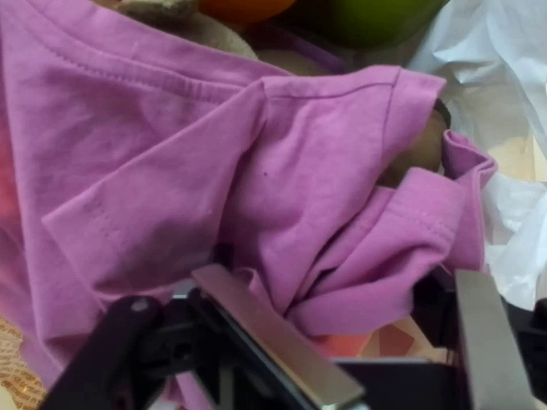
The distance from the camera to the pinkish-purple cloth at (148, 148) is 5.2 inches.
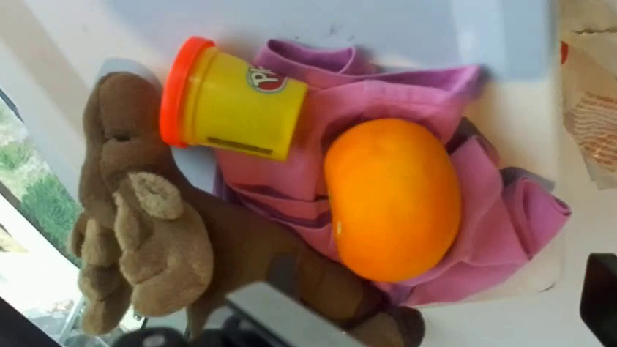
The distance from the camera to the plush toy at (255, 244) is 10.4 inches.
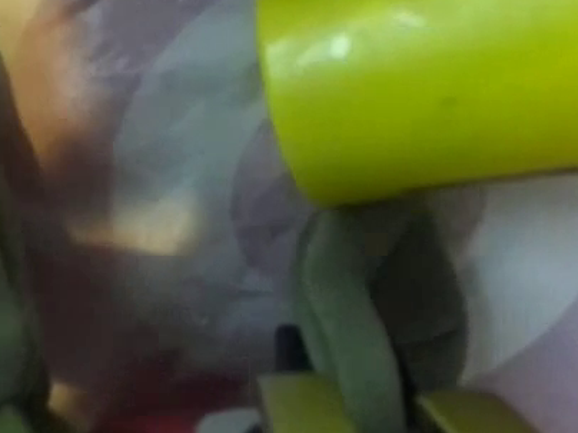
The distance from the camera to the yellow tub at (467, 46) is 5.5 inches.
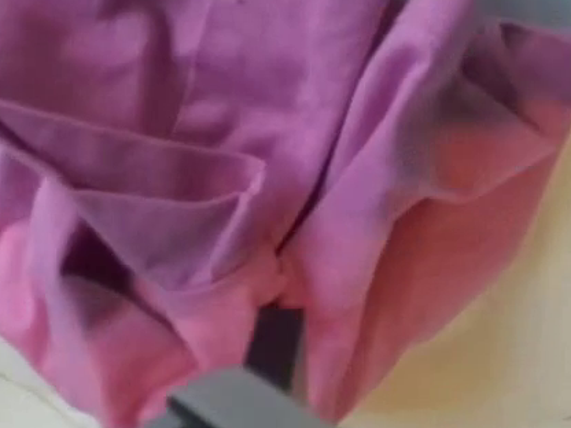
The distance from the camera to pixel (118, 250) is 9.5 inches.
